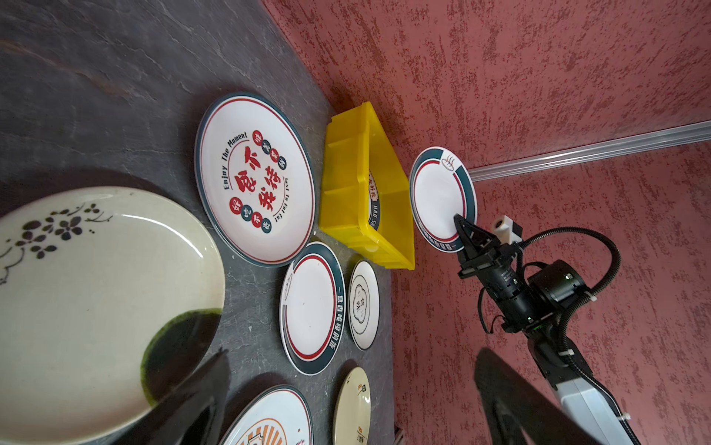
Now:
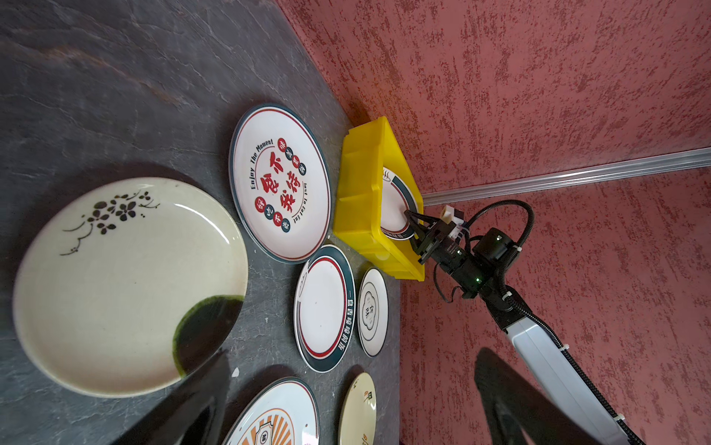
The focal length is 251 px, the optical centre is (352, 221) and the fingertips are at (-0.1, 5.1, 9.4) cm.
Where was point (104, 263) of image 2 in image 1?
[46, 292]
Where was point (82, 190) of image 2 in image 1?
[6, 209]
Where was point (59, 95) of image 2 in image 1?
out of view
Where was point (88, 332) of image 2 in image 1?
[31, 374]
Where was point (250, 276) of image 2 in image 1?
[228, 284]
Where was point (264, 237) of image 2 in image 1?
[242, 242]
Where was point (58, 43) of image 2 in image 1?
out of view
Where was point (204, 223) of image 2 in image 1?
[170, 234]
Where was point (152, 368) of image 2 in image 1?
[116, 402]
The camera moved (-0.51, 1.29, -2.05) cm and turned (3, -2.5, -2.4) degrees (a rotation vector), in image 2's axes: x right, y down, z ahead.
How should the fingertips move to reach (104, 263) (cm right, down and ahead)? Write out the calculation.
In image 1: (46, 292)
Lens distortion: small
Without the rotation = (46, 292) rotated by (-3, 2.5, 2.4) degrees = (65, 290)
Shift in x = 65 − 104 = -39 px
Pixels from centre = 65 − 352 = -287 px
Depth = (focal length × move right − pixels from centre × move ahead) / shift = (251 × (-0.51) − (-287) × (-2.05)) / (-39) = (-128.01 − 588.35) / (-39) = -716.36 / (-39) = 18.4 cm
Right of the camera = (x − centre x) × depth / focal length = (104 − 352) × 18.4 / 251 = -18.2 cm
Down from the camera = (y − centre y) × depth / focal length = (263 − 221) × 18.4 / 251 = 3.1 cm
Offset = (right, down, depth) − fingertips = (-18.2, 3.1, 18.4) − (-0.1, 5.1, 9.4) = (-18.1, -2.0, 9.0) cm
Between the fingers? no
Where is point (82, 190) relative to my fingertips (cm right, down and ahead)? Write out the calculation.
In image 1: (6, 209)
Lens distortion: small
Without the rotation = (6, 209) rotated by (-3, 2.5, 2.4) degrees = (37, 209)
Shift in x = 37 − 82 = -45 px
Pixels from centre = 37 − 352 = -315 px
Depth = (focal length × move right − pixels from centre × move ahead) / shift = (251 × (-0.51) − (-315) × (-2.05)) / (-45) = (-128.01 − 645.75) / (-45) = -773.76 / (-45) = 17.2 cm
Right of the camera ≈ -18.7 cm
Down from the camera ≈ -2.0 cm
Offset = (right, down, depth) − fingertips = (-18.7, -2.0, 17.2) − (-0.1, 5.1, 9.4) = (-18.6, -7.1, 7.8) cm
Between the fingers? no
